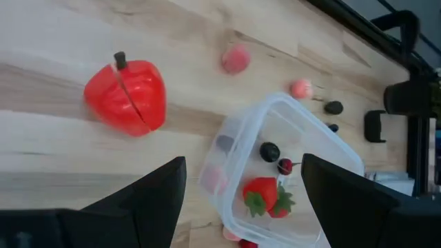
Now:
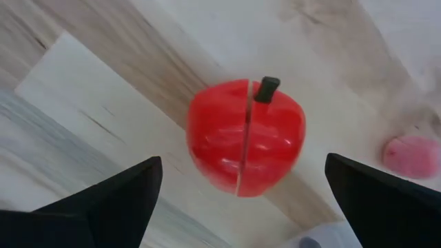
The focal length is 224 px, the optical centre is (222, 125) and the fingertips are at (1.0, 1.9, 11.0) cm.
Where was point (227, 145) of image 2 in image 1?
[118, 97]
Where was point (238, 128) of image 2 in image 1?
[118, 87]
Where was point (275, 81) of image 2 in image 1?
[121, 54]
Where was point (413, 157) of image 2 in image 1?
[234, 57]
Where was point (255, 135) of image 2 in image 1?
[130, 84]
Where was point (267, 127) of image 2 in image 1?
[133, 78]
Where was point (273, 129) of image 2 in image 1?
[137, 77]
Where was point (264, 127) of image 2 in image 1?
[131, 78]
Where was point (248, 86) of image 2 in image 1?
[111, 67]
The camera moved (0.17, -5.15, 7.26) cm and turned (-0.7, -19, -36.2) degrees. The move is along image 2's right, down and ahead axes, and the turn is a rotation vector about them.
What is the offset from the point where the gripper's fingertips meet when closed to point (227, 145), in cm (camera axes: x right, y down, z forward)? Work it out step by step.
Same point in image 1: (118, 97)
Lens distortion: small
Corrected for the turn = (118, 97) rotated by (0.7, 19, 36.2) degrees = (228, 66)
Parallax in y = 66 - 145 = -79 px
Pixels from centre = 66 - 125 = -59 px
Depth = (focal length * move down - pixels from centre * move ahead) / parallax = (224 * (-5.15) - (-59) * 7.26) / (-79) = (-1153.6 - (-428.34)) / (-79) = -725.26 / (-79) = 9.2 cm
Right of the camera = (x - centre x) * depth / focal length = (227 - 222) * 9.2 / 224 = 0.2 cm
Down from the camera = (y - centre y) * depth / focal length = (145 - 125) * 9.2 / 224 = 0.8 cm
From the fingertips = (right, down, depth) - fingertips = (0.2, 0.8, 9.2) - (1.0, 1.9, 11.0) = (-0.8, -1.1, -1.8) cm
Between the fingers? maybe
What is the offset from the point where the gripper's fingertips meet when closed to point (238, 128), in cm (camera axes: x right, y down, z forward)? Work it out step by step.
Same point in image 1: (118, 87)
Lens distortion: small
Corrected for the turn = (118, 87) rotated by (0.7, 19, 36.2) degrees = (234, 58)
Parallax in y = 58 - 128 = -70 px
Pixels from centre = 58 - 125 = -67 px
Depth = (focal length * move down - pixels from centre * move ahead) / parallax = (224 * (-5.15) - (-67) * 7.26) / (-70) = (-1153.6 - (-486.42)) / (-70) = -667.18 / (-70) = 9.5 cm
Right of the camera = (x - centre x) * depth / focal length = (238 - 222) * 9.5 / 224 = 0.7 cm
Down from the camera = (y - centre y) * depth / focal length = (128 - 125) * 9.5 / 224 = 0.1 cm
From the fingertips = (right, down, depth) - fingertips = (0.7, 0.1, 9.5) - (1.0, 1.9, 11.0) = (-0.3, -1.8, -1.5) cm
Between the fingers? no
